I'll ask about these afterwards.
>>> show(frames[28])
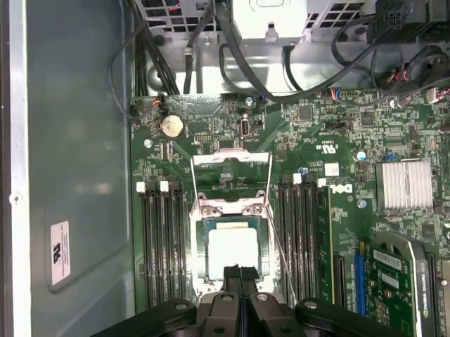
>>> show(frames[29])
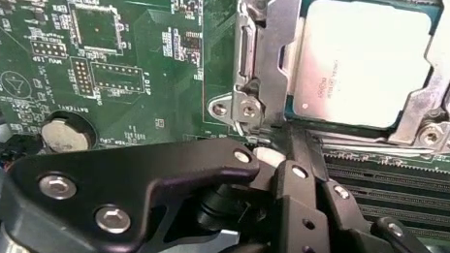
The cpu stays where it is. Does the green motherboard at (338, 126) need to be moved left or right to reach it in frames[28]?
left
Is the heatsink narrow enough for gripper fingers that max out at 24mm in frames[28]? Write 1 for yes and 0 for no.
0
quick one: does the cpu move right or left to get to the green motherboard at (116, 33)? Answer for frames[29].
left
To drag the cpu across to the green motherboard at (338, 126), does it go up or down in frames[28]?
up
